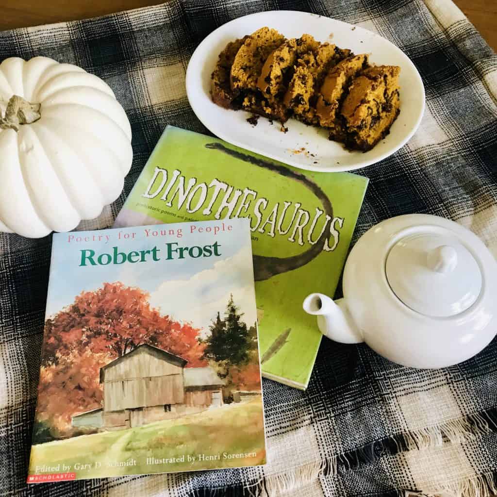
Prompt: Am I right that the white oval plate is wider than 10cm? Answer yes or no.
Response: Yes.

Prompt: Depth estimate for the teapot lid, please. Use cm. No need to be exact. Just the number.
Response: 59

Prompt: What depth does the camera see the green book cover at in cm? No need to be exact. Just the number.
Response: 77

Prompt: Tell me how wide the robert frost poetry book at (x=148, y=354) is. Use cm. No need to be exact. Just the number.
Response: 23

